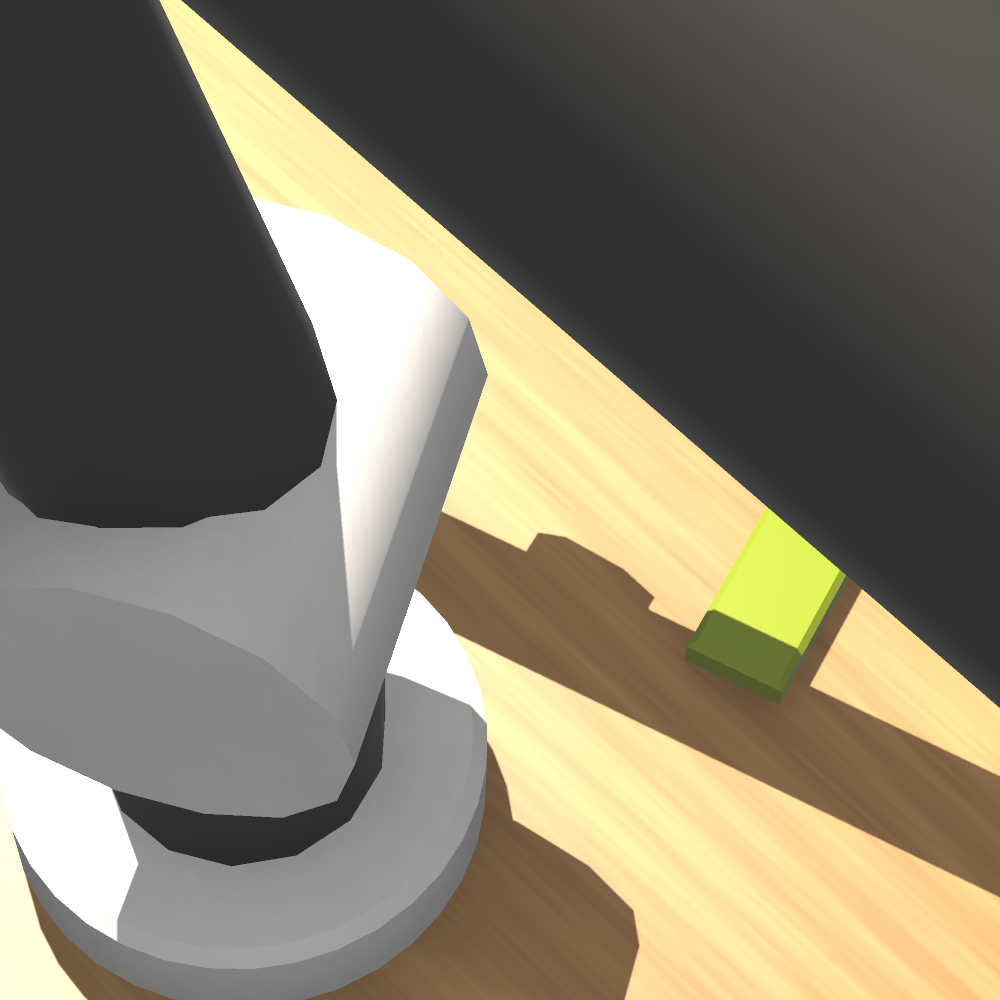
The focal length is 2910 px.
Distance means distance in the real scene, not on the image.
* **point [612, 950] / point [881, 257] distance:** 495 millimetres
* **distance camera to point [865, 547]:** 335 millimetres
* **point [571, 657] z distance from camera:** 833 millimetres
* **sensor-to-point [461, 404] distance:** 684 millimetres
